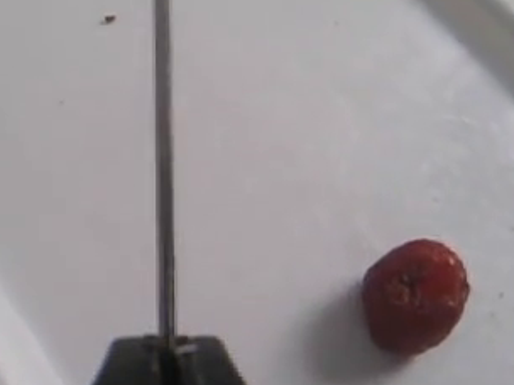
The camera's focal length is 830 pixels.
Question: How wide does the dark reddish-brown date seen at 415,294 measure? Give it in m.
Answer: About 0.026m across.

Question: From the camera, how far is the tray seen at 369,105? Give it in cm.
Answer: The camera is 24.8cm from the tray seen at 369,105.

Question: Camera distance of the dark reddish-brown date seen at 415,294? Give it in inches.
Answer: 7.8in, roughly.

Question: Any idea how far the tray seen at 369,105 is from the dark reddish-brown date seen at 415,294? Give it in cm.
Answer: My estimate is 7.1cm.

